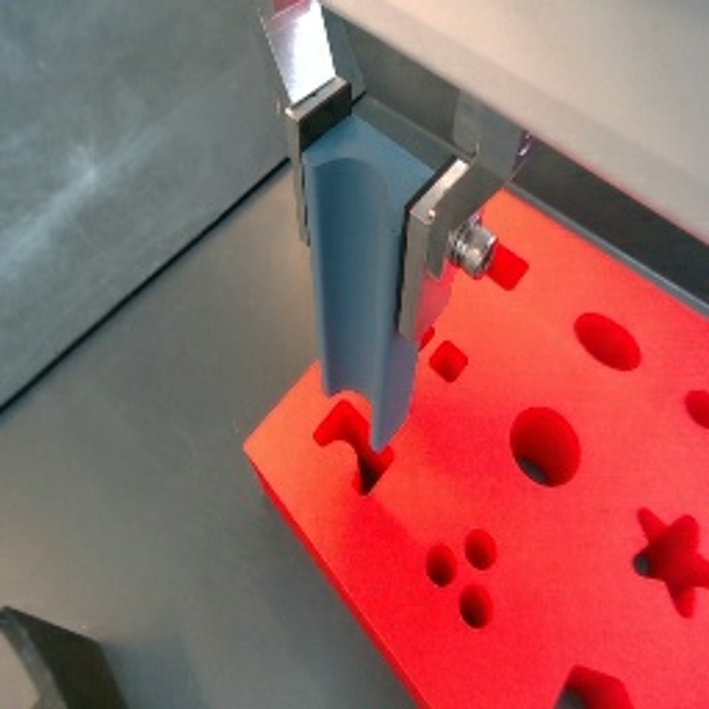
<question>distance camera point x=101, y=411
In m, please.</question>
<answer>approximately 0.321m</answer>
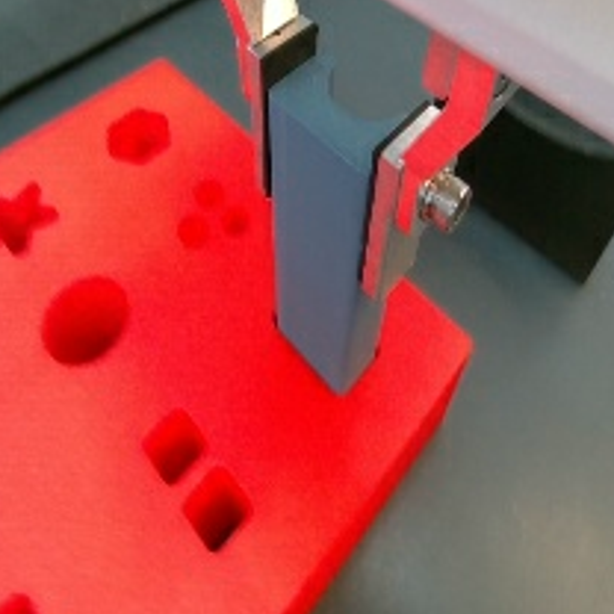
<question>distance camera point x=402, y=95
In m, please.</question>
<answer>approximately 0.359m</answer>
